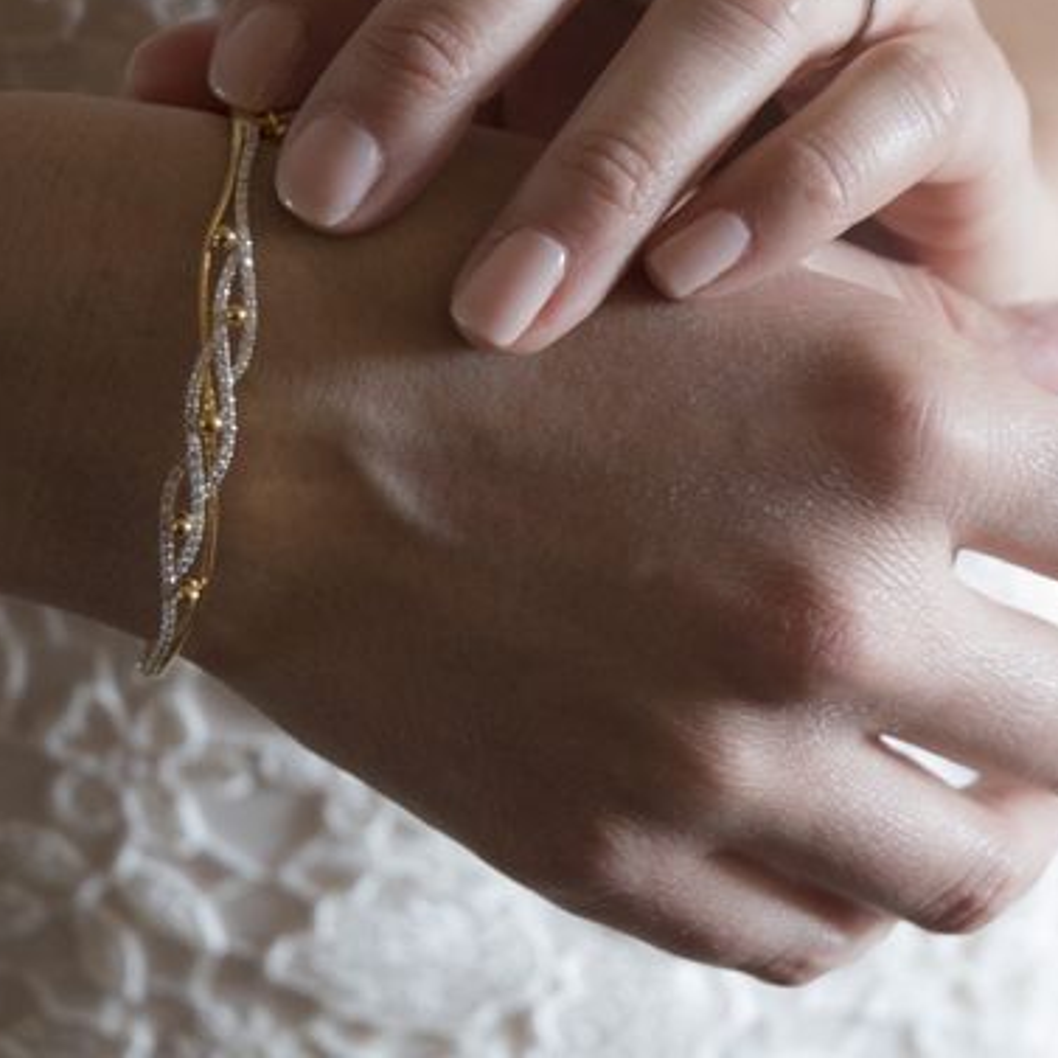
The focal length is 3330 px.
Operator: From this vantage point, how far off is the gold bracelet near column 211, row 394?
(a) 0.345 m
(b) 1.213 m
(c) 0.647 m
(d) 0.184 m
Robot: (a) 0.345 m
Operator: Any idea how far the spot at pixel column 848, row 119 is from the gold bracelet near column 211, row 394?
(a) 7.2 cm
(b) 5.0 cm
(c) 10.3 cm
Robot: (a) 7.2 cm
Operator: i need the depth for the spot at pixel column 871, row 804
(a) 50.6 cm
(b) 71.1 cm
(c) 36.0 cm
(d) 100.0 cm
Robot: (c) 36.0 cm
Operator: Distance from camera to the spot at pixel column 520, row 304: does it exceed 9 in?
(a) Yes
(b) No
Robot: (a) Yes
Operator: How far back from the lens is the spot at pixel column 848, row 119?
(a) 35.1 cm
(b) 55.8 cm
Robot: (a) 35.1 cm
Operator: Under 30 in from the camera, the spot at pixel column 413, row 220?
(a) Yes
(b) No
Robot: (a) Yes
